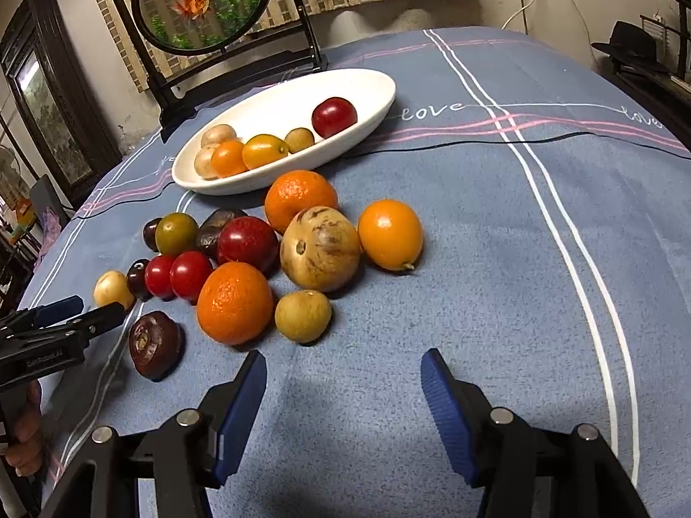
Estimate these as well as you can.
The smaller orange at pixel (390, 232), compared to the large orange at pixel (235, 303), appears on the right side in the image.
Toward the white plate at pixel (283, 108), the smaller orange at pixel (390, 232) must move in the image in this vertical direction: up.
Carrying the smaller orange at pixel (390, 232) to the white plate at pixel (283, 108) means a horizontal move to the left in the frame.
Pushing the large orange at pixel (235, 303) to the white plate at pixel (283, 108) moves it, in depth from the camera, farther
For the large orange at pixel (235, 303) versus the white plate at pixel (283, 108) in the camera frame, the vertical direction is down.
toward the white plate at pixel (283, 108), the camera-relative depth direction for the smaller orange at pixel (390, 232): farther
